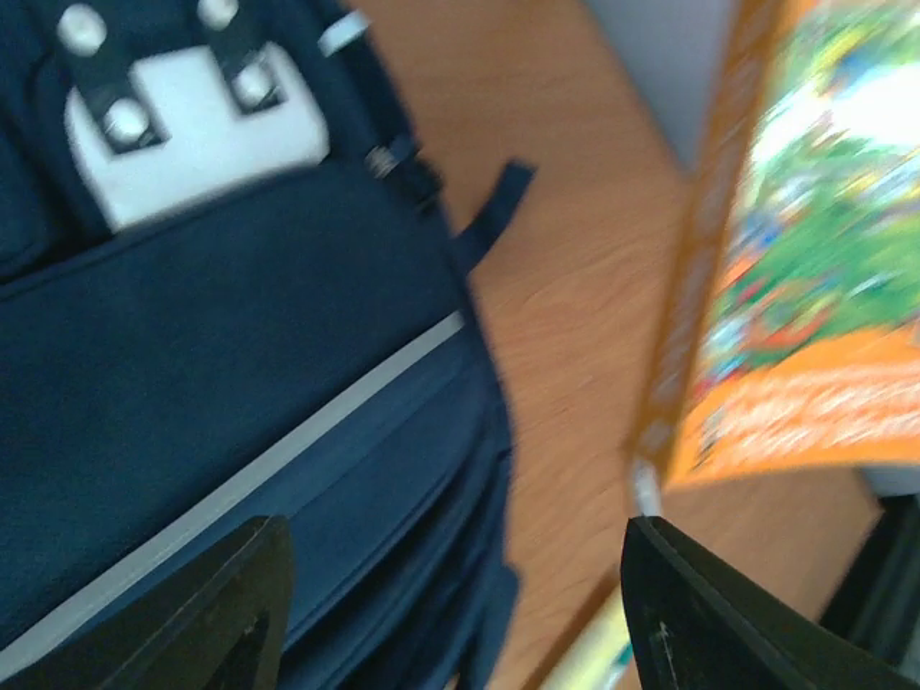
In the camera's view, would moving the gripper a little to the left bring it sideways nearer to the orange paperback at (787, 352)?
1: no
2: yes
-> 1
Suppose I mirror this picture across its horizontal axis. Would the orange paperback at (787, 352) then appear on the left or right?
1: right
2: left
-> 1
